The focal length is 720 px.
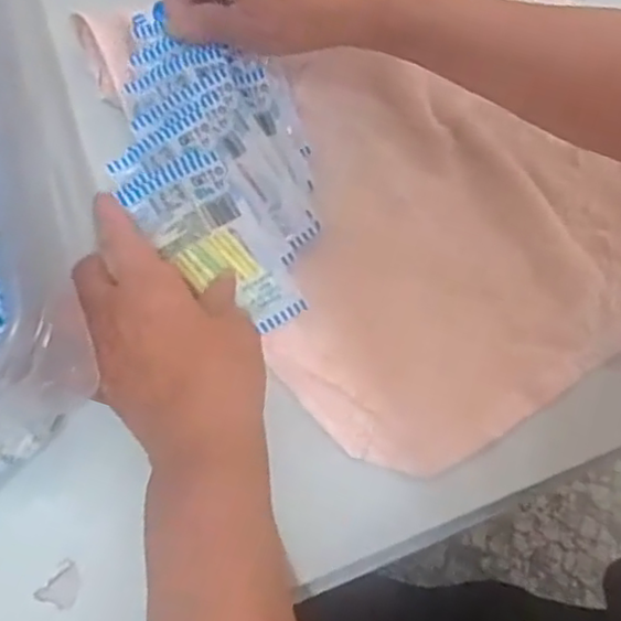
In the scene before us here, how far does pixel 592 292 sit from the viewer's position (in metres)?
0.413

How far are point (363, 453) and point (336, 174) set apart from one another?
0.606 feet

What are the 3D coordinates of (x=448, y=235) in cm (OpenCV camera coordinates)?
(8.4, -4.6, 43.1)

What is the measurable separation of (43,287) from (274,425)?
0.149 meters

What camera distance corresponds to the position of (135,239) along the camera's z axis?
356 mm

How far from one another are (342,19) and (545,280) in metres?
0.189

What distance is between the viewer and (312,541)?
344 millimetres

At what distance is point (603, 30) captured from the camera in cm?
35.2

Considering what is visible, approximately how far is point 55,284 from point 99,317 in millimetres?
72

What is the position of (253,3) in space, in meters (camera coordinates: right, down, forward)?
(-0.031, -0.169, 0.386)

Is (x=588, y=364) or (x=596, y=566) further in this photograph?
(x=596, y=566)

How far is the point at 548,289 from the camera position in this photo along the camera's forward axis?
41.4 cm

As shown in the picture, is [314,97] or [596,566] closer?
[314,97]

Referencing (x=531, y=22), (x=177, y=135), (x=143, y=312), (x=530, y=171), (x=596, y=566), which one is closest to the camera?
(x=143, y=312)

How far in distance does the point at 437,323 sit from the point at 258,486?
163 mm

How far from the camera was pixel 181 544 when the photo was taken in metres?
0.264

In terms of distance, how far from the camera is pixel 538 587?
953 mm

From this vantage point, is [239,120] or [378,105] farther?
[378,105]

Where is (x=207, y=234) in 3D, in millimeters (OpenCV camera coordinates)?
(-56, -43, 395)

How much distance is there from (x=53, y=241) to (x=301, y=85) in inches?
7.77

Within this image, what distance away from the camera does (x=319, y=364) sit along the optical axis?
15.27 inches

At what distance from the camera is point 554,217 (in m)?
0.441

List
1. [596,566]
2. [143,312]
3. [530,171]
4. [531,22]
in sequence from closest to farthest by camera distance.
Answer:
[143,312] → [531,22] → [530,171] → [596,566]
